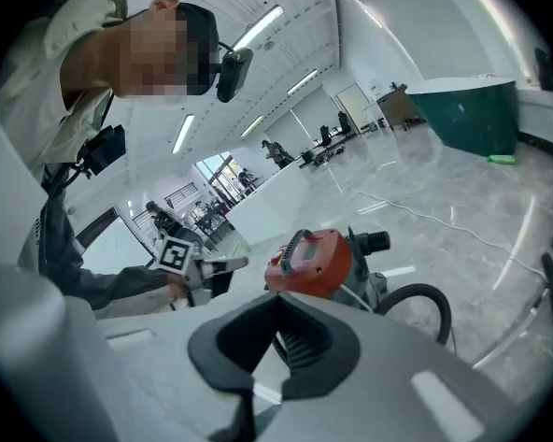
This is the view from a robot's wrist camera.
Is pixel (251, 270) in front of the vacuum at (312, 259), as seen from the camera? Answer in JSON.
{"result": false}
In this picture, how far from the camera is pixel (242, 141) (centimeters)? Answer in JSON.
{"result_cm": 527}
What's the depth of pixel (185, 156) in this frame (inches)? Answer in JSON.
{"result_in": 152}
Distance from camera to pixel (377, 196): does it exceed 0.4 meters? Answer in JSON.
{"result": true}
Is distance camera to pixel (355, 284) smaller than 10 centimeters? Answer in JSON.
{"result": false}
